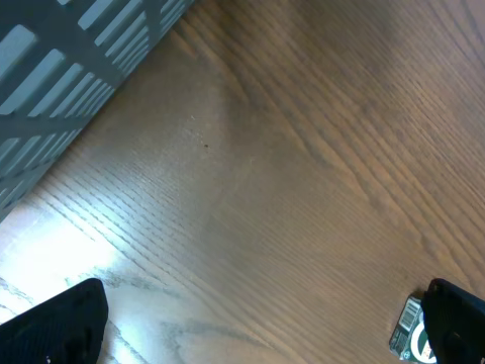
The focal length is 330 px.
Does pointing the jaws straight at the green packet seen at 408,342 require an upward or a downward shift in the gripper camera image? Down.
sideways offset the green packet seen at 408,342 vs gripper 16.0 centimetres right.
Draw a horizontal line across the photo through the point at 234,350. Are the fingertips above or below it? Above.
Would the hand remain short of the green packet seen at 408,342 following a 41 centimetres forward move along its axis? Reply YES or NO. NO.
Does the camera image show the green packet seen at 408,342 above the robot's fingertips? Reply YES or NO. NO.
